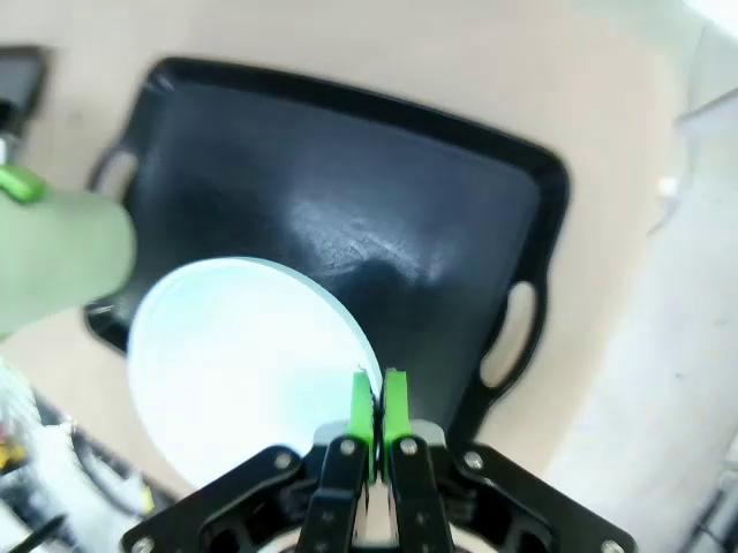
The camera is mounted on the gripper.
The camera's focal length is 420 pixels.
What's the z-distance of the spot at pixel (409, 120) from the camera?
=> approximately 307 millimetres
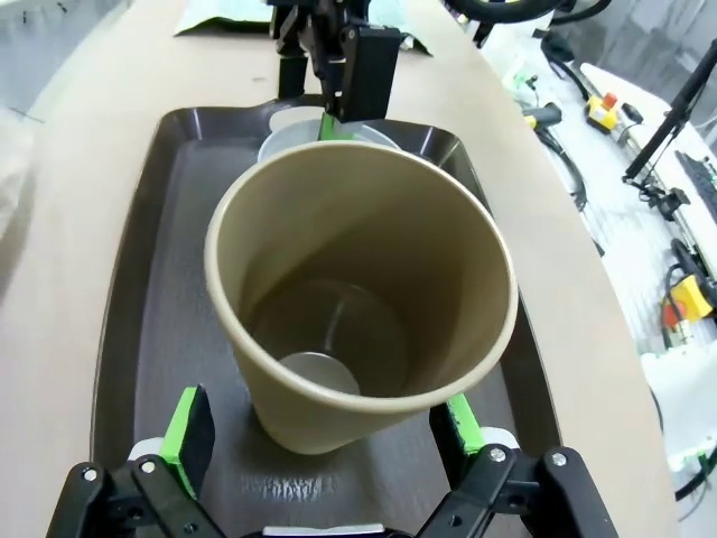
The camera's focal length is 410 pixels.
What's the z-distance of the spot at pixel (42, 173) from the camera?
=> approximately 295 millimetres
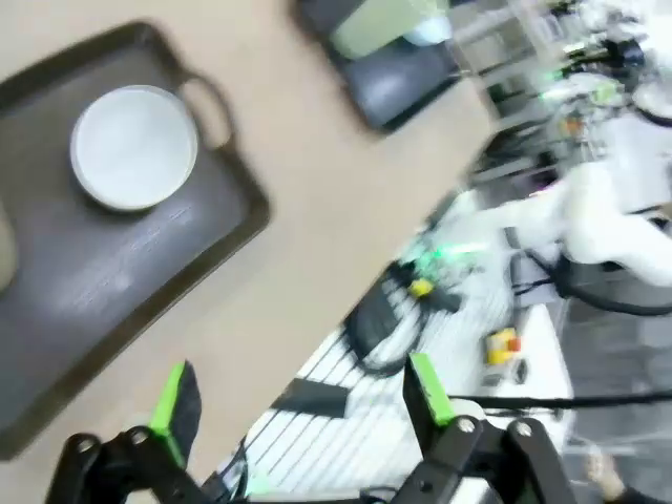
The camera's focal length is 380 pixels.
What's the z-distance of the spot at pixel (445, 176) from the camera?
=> approximately 678 millimetres
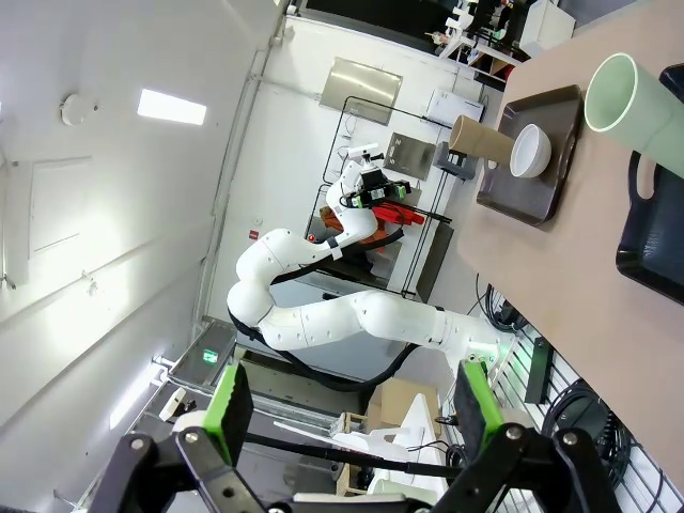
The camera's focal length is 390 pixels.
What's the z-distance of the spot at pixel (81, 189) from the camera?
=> approximately 1731 millimetres
